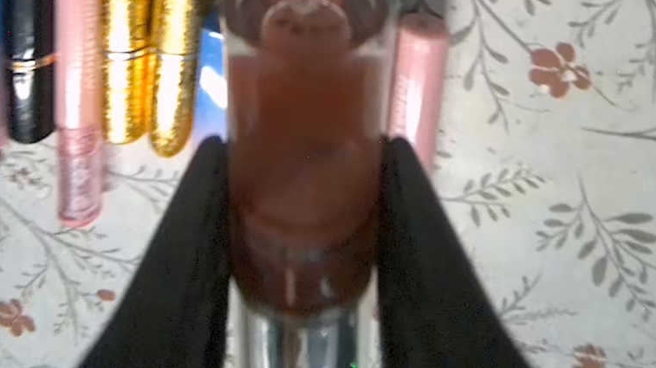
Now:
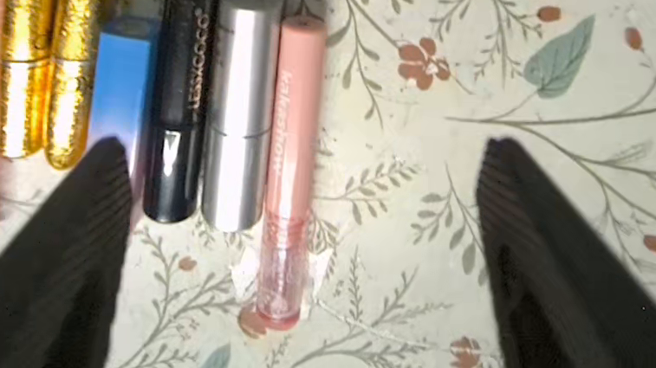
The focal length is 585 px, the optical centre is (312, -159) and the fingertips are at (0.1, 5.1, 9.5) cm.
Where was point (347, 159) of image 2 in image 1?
[466, 162]
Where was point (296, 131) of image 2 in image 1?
[412, 133]
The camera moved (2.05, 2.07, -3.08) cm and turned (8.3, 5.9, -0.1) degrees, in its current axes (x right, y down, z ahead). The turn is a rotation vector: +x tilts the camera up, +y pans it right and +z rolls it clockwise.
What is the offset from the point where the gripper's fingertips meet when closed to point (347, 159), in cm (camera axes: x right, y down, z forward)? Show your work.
Same point in image 1: (466, 162)
Lens distortion: small
With the camera's turn undone = (466, 162) rotated by (-8.3, -5.9, 0.1) degrees = (414, 274)
Shift in y = 274 - 159 = 115 px
Pixels from centre = 274 - (-159) = 433 px
Depth = (focal length × move down - pixels from centre × move ahead) / shift = (585 × 2.07 - 433 × (-3.08)) / 115 = (1210.95 - (-1333.64)) / 115 = 2544.59 / 115 = 22.1 cm
Right of the camera ≈ 1.3 cm
Down from the camera ≈ 11.3 cm
Offset = (right, down, depth) - fingertips = (1.3, 11.3, 22.1) - (0.1, 5.1, 9.5) = (1.2, 6.2, 12.6) cm
Between the fingers? no
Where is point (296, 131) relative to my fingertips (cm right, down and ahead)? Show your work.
Same point in image 1: (412, 133)
Lens distortion: small
With the camera's turn undone = (412, 133) rotated by (-8.3, -5.9, 0.1) degrees = (356, 243)
Shift in y = 243 - 131 = 112 px
Pixels from centre = 243 - (-159) = 402 px
Depth = (focal length × move down - pixels from centre × move ahead) / shift = (585 × 2.07 - 402 × (-3.08)) / 112 = (1210.95 - (-1238.16)) / 112 = 2449.11 / 112 = 21.9 cm
Right of the camera ≈ -0.6 cm
Down from the camera ≈ 10.2 cm
Offset = (right, down, depth) - fingertips = (-0.6, 10.2, 21.9) - (0.1, 5.1, 9.5) = (-0.7, 5.1, 12.4) cm
Between the fingers? no
